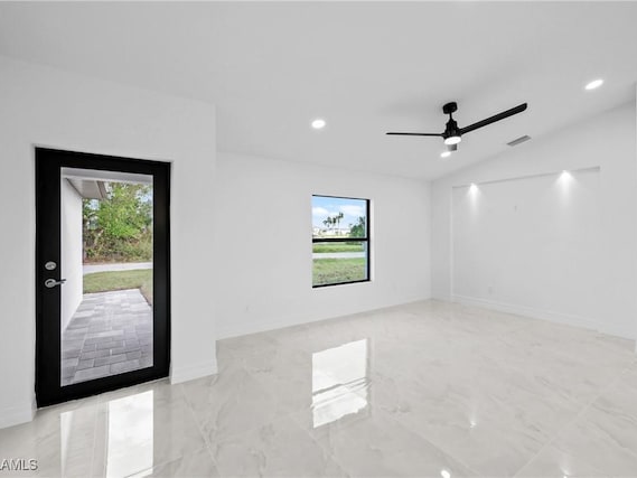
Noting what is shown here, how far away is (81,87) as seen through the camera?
245 cm

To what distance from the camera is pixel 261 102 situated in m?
3.14

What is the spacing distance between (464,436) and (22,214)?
3.52 meters

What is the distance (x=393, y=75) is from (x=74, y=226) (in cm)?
312

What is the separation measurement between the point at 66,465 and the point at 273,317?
2810 millimetres

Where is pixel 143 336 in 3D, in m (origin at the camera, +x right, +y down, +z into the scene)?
(-1.64, 0.92, 2.86)

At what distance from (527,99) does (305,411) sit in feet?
13.4

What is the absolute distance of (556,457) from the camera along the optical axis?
1.85m

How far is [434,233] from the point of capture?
6446 millimetres

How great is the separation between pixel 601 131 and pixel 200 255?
17.9 ft

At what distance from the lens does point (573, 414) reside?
2.29m

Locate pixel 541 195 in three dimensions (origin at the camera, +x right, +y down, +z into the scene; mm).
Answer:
(3601, -707, 4937)

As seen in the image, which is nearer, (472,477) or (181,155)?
(472,477)

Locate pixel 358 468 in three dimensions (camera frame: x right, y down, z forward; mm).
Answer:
(233, 1331, 1769)

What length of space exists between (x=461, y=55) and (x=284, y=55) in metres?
1.55

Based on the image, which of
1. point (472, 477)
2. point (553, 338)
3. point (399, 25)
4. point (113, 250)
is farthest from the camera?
point (553, 338)

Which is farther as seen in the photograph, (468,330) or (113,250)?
(468,330)

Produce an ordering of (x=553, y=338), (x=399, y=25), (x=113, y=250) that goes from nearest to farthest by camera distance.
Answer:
(x=399, y=25)
(x=113, y=250)
(x=553, y=338)

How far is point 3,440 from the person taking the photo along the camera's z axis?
6.66 ft

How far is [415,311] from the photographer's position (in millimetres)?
5418

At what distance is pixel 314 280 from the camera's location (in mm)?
4961

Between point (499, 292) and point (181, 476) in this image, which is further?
point (499, 292)

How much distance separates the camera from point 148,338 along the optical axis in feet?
9.42
